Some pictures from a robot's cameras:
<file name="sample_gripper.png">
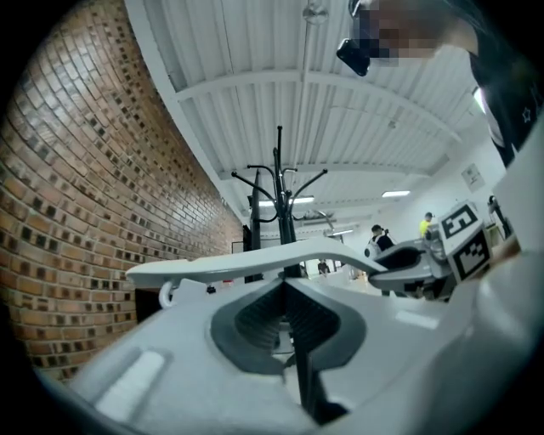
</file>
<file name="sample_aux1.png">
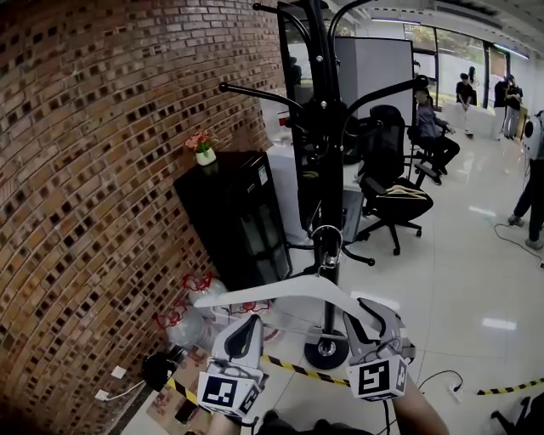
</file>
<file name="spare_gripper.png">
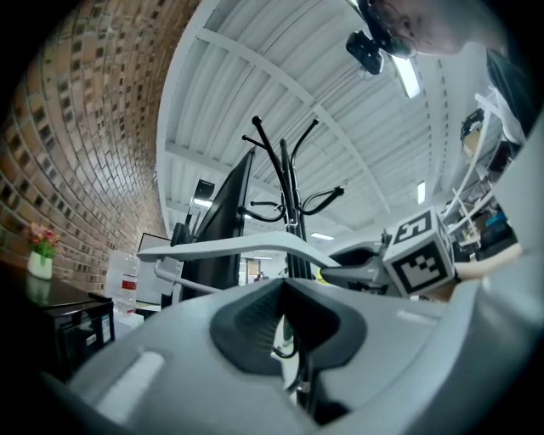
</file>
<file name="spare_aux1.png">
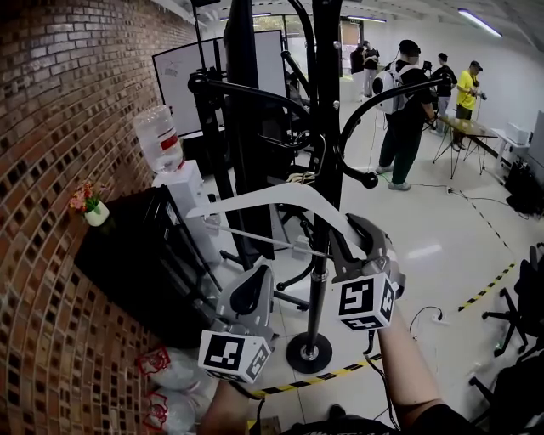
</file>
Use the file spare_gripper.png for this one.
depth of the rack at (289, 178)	36 cm
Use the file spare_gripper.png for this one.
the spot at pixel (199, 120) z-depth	118 cm
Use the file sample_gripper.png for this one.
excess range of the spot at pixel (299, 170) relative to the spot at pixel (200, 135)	71 cm
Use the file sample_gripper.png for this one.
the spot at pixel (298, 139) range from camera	156 cm
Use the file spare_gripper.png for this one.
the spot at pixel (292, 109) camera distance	120 cm
